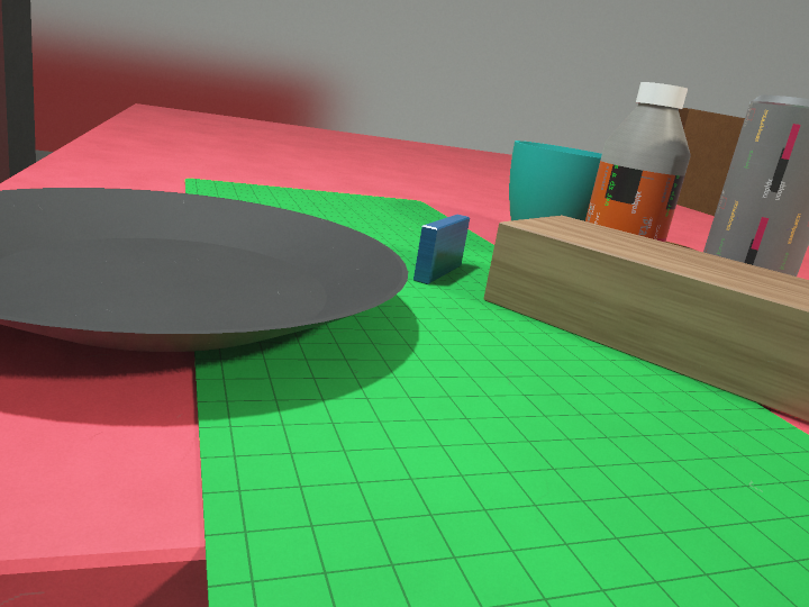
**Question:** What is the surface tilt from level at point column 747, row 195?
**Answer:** 90 degrees

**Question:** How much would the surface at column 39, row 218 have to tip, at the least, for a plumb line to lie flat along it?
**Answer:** 60 degrees

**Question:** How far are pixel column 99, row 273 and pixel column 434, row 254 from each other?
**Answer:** 17 centimetres

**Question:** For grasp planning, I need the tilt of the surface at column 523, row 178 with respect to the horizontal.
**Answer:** 83 degrees

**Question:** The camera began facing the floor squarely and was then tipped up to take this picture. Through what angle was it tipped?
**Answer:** 72 degrees

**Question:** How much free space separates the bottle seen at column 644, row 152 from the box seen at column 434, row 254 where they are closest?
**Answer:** 9 centimetres

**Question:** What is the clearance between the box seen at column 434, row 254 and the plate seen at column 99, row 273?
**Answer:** 3 centimetres

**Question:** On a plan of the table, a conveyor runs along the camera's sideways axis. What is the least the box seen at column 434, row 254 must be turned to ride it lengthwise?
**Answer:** 66 degrees

